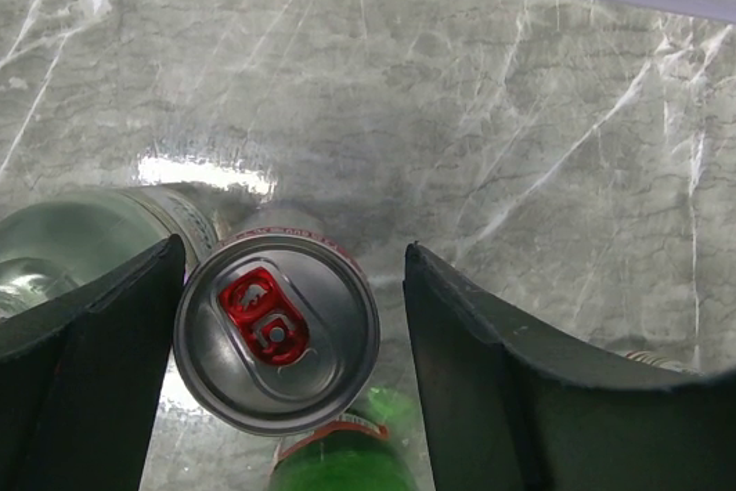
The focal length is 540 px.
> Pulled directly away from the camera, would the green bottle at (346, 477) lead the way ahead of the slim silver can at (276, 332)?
Yes
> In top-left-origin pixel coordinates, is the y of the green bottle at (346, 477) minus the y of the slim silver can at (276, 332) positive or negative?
Positive
